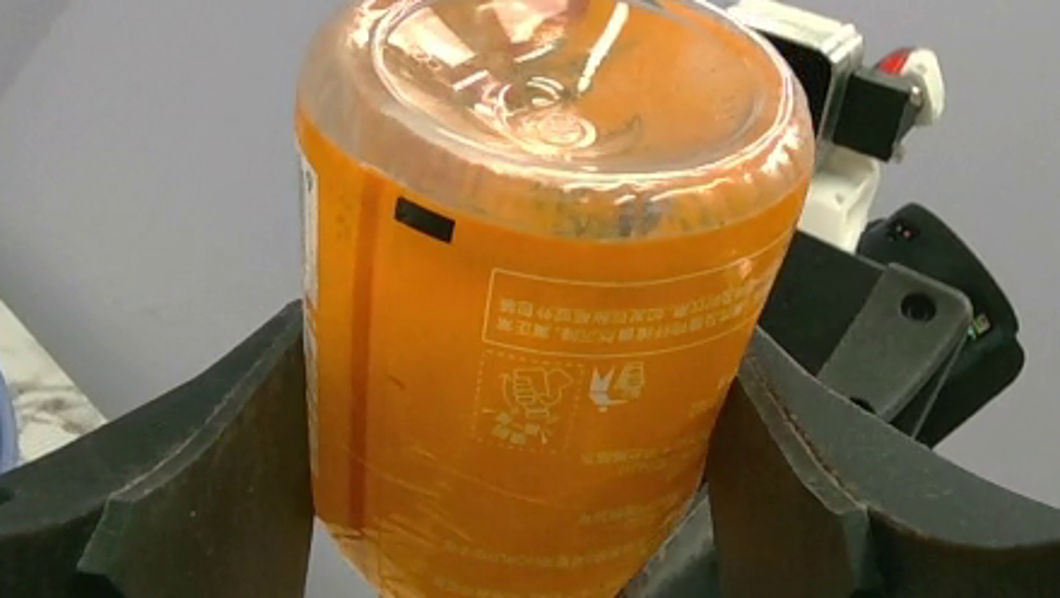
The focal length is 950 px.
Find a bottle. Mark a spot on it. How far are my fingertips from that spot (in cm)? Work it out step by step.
Where the fingertips would meet: pixel (516, 324), depth ≈ 14.9 cm
Bottle: pixel (560, 157), depth ≈ 9.4 cm
Ahead = object depth − fingertip depth = 9.4 − 14.9 = -5.5 cm
Right of the fingertips ≈ 0.7 cm
Down from the fingertips ≈ -2.3 cm
Straight-line distance = √(ahead² + right² + down²) = √((-5.5)² + 0.7² + (-2.3)²) = 6.0 cm
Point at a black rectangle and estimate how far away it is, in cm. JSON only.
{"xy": [420, 218], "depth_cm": 9.1}
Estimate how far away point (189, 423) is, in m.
0.096
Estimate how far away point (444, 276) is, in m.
0.094
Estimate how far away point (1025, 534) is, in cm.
6.4
